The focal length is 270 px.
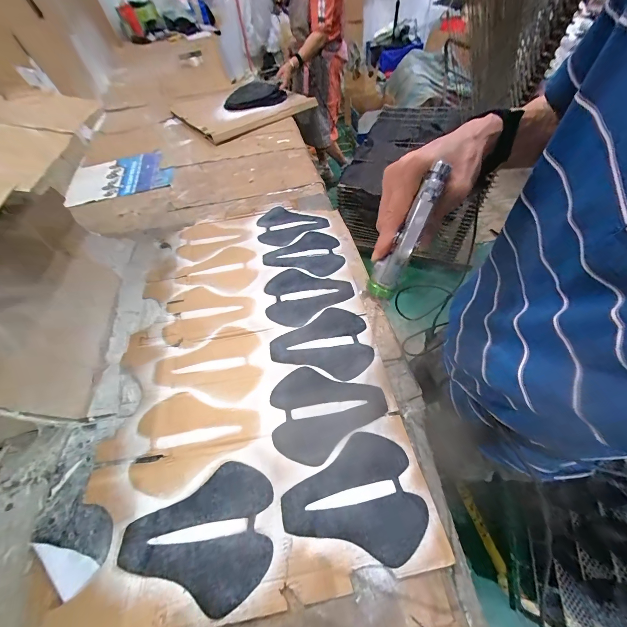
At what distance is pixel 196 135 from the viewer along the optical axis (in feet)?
4.980

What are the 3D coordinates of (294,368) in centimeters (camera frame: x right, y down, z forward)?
(-4.5, 12.9, 62.4)

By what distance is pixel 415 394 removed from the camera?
613mm

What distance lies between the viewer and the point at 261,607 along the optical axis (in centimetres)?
38.9

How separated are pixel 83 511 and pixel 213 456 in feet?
0.740

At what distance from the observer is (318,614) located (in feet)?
1.274

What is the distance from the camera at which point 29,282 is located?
61.2 centimetres

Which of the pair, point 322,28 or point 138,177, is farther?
point 322,28

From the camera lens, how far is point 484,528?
3.349 ft

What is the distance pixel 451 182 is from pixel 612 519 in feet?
2.741

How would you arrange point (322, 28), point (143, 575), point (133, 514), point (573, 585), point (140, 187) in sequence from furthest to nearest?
point (322, 28) > point (140, 187) > point (573, 585) > point (133, 514) > point (143, 575)

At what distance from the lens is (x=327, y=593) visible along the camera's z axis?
401 mm

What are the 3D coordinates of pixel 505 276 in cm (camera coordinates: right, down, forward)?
(25.6, -5.0, 35.5)

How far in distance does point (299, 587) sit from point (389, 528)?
0.534ft

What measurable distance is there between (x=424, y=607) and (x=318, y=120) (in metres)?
2.431

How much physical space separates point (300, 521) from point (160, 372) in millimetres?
430

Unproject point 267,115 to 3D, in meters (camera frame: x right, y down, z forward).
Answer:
(-0.279, -1.211, 1.626)

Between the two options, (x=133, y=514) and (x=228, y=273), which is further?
(x=228, y=273)

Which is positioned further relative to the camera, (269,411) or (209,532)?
(269,411)

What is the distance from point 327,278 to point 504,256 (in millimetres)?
467

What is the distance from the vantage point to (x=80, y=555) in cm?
43.6

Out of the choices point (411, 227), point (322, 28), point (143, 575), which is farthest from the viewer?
point (322, 28)

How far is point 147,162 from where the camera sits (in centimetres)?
142.2
